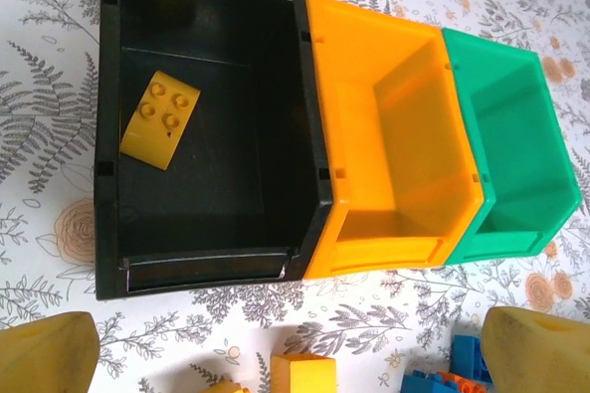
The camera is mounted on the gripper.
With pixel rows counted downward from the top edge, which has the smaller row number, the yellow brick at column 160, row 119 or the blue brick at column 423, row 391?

the yellow brick

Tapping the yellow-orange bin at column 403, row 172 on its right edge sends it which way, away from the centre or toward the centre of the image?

toward the centre

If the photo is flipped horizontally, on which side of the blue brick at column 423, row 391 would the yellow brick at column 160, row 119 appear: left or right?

right

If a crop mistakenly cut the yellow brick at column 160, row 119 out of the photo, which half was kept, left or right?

right

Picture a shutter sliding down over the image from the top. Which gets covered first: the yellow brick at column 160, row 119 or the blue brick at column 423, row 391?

the yellow brick

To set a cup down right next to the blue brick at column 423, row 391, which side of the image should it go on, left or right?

right

